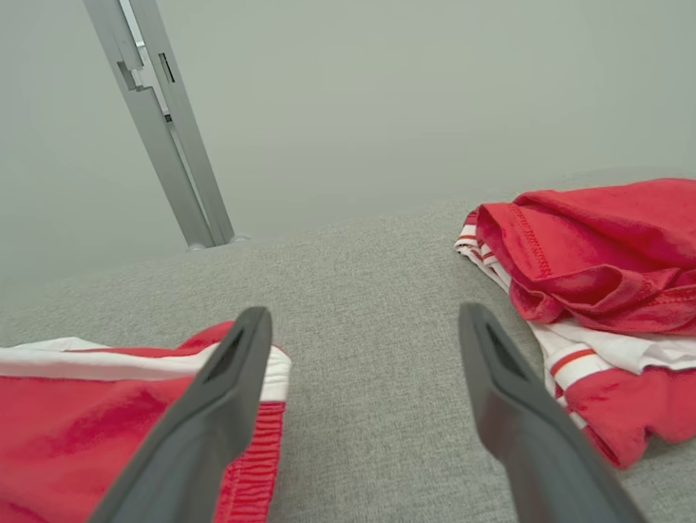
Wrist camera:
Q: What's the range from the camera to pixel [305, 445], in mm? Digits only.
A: 205
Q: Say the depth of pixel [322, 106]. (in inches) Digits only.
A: 25.1
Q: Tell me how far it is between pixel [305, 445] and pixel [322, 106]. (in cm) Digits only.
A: 52.1
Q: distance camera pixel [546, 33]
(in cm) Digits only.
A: 61.4
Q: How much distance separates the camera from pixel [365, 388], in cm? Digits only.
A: 22.8
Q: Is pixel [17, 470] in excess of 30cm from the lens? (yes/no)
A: No.
